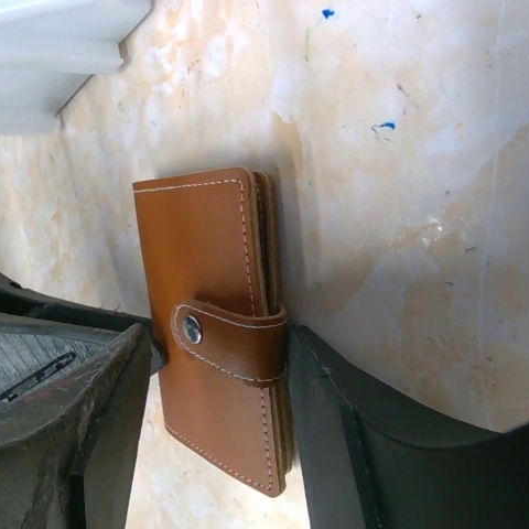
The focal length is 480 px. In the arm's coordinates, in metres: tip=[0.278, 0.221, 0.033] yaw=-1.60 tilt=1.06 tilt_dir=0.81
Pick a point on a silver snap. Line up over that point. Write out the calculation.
Silver snap: at (193, 327)
Where the gripper would land: (221, 333)
Offset right in the image ~ -0.012 m
Offset up in the image ~ -0.001 m
Image right, in the arm's axes = (cos(yaw), sin(yaw)) = (cos(-1.60), sin(-1.60)) = (-0.029, -1.000)
Image up, in the arm's axes = (-sin(yaw), cos(yaw)) = (1.000, -0.029)
Move = offset right * image right + offset up * image up = -0.012 * (-0.029, -1.000) + (-0.001) * (1.000, -0.029) = (-0.001, 0.012) m
New position = tip + move = (0.278, 0.221) + (-0.001, 0.012) = (0.277, 0.233) m
Distance to move = sqrt((-0.001)**2 + 0.012**2) = 0.012 m
Already lined up (within 0.02 m)? 0.012 < 0.02, so yes
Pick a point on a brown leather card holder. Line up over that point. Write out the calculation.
Brown leather card holder: at (205, 214)
Where the gripper would land: (221, 333)
Offset right in the image ~ -0.011 m
Offset up in the image ~ 0.036 m
Image right, in the arm's axes = (cos(yaw), sin(yaw)) = (cos(-1.60), sin(-1.60)) = (-0.029, -1.000)
Image up, in the arm's axes = (-sin(yaw), cos(yaw)) = (1.000, -0.029)
Move = offset right * image right + offset up * image up = -0.011 * (-0.029, -1.000) + 0.036 * (1.000, -0.029) = (0.036, 0.010) m
New position = tip + move = (0.278, 0.221) + (0.036, 0.010) = (0.314, 0.231) m
Distance to move = sqrt(0.036**2 + 0.010**2) = 0.037 m
Already lined up (within 0.02 m)? 0.037 >= 0.02, so no
